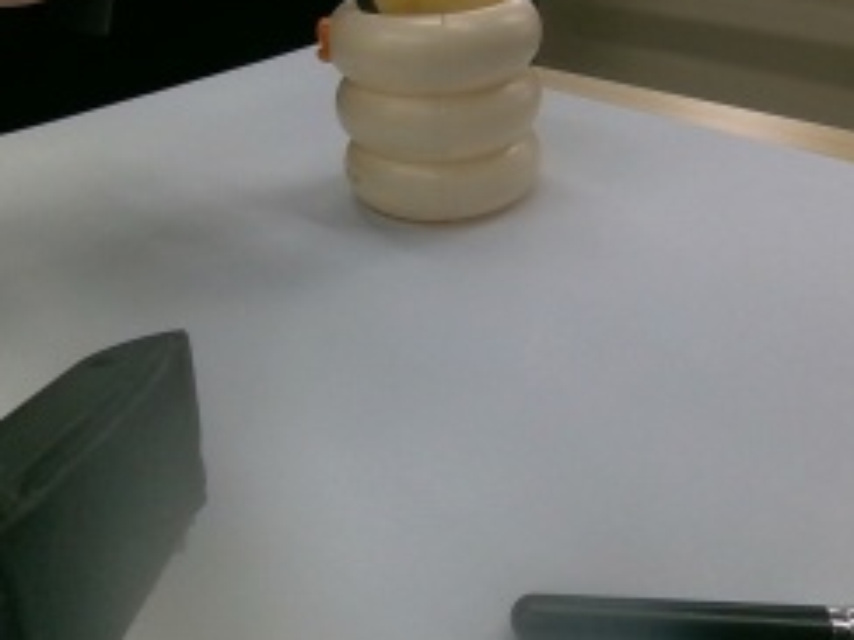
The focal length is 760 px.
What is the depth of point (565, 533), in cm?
21.5
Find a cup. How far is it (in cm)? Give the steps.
Position in the image: (439, 89)
Opposite edges: (337, 99), (537, 99)
Span in the image = 537 - 337 = 200 px
Real span: about 9.5 cm
Depth = focal length * real span / span in the image = 760 * 9.5 / 200 = 36.1 cm
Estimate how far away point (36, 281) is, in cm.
34.9
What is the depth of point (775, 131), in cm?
51.3
